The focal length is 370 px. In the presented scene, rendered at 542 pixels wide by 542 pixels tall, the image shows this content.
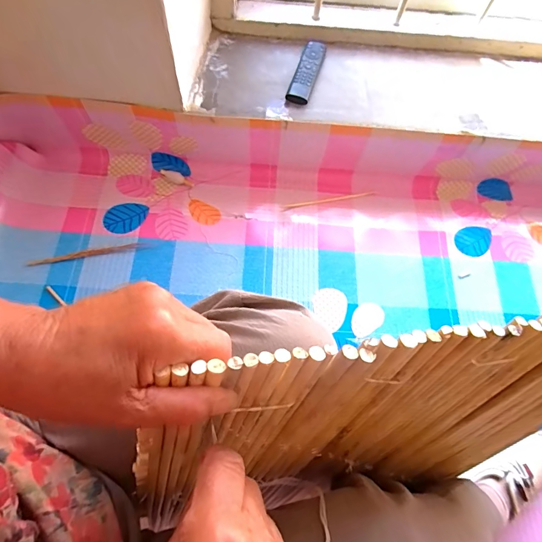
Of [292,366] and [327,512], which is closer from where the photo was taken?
[292,366]

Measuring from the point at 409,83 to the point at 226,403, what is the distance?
744 millimetres

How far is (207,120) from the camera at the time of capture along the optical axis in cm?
66.8

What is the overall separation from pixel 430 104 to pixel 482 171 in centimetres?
18.2

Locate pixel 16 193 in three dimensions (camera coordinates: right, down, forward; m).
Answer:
(-0.496, -0.151, 0.711)

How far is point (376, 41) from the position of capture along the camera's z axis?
730mm

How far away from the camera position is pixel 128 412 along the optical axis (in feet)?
0.567

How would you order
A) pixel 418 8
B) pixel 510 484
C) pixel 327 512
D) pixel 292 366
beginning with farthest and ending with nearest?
pixel 418 8 → pixel 510 484 → pixel 327 512 → pixel 292 366

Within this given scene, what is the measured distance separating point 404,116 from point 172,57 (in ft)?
1.419

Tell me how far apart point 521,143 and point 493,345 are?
615 mm

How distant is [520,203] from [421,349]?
0.766m

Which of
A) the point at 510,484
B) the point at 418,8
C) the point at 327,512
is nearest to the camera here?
the point at 327,512

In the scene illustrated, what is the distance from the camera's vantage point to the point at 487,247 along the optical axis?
0.755m

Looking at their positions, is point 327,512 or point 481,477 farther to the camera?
point 481,477

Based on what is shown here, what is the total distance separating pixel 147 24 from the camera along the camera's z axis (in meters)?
0.524

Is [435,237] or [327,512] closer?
[327,512]

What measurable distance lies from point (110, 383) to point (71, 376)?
1.7 cm

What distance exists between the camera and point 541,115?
0.702 m

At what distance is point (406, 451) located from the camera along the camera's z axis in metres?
0.397

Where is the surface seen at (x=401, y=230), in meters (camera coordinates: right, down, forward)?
(0.275, -0.086, 0.767)

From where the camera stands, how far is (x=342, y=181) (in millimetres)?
790

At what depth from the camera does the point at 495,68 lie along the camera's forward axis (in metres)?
0.730

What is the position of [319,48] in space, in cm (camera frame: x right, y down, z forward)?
(9.6, -44.2, 71.6)
